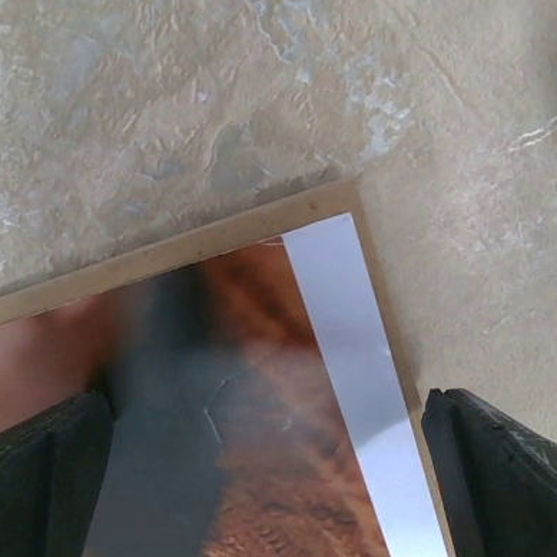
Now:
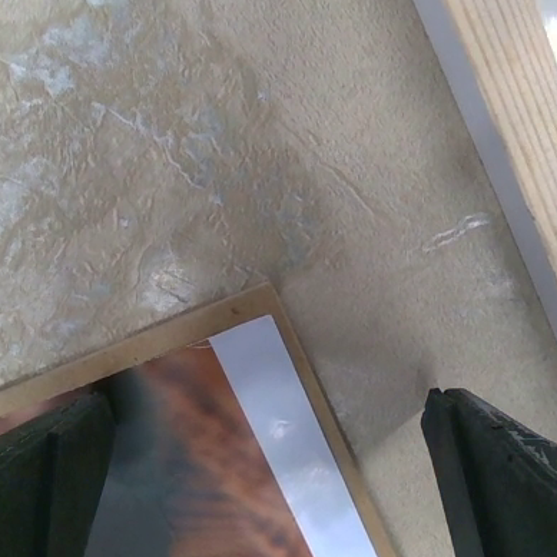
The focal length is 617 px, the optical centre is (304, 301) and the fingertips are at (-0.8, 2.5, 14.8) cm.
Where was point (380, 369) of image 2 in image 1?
[449, 274]
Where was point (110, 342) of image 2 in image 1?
[175, 231]
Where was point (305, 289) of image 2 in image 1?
[385, 184]
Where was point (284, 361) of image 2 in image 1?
[358, 264]
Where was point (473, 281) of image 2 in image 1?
[552, 186]
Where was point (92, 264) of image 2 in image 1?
[163, 140]
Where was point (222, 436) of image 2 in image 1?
[283, 340]
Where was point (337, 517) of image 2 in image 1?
[389, 426]
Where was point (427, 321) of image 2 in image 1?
[501, 226]
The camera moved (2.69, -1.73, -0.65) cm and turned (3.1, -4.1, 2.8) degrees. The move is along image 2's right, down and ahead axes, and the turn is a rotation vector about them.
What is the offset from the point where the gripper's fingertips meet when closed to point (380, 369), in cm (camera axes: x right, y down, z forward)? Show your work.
Same point in image 1: (449, 274)
Lens distortion: small
Corrected for the turn = (449, 274) rotated by (-3.1, 4.1, -2.8) degrees = (496, 299)
Parallax in x = 496 - 380 = 116 px
Pixels from centre = 496 - 304 = 192 px
Depth = (focal length · move right - pixels from centre · move ahead) / parallax = (617 · 2.69 - 192 · (-0.65)) / 116 = (1659.73 - (-124.8)) / 116 = 1784.53 / 116 = 15.4 cm
Right of the camera = (x - centre x) · depth / focal length = (380 - 304) · 15.4 / 617 = 1.9 cm
Down from the camera = (y - centre y) · depth / focal length = (369 - 301) · 15.4 / 617 = 1.7 cm
From the fingertips = (right, down, depth) - fingertips = (1.9, 1.7, 15.4) - (-0.8, 2.5, 14.8) = (2.7, -0.8, 0.6) cm
Would closing now pinch that exact spot? maybe
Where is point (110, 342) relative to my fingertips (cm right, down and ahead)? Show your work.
Same point in image 1: (175, 231)
Lens distortion: small
Corrected for the turn = (175, 231) rotated by (-3.1, 4.1, -2.8) degrees = (219, 270)
Parallax in x = 219 - 110 = 109 px
Pixels from centre = 219 - 304 = -85 px
Depth = (focal length · move right - pixels from centre · move ahead) / parallax = (617 · 2.69 - (-85) · (-0.65)) / 109 = (1659.73 - 55.25) / 109 = 1604.48 / 109 = 14.7 cm
Right of the camera = (x - centre x) · depth / focal length = (110 - 304) · 14.7 / 617 = -4.6 cm
Down from the camera = (y - centre y) · depth / focal length = (342 - 301) · 14.7 / 617 = 1.0 cm
From the fingertips = (right, down, depth) - fingertips = (-4.6, 1.0, 14.7) - (-0.8, 2.5, 14.8) = (-3.8, -1.5, -0.1) cm
Would closing now pinch that exact spot? maybe
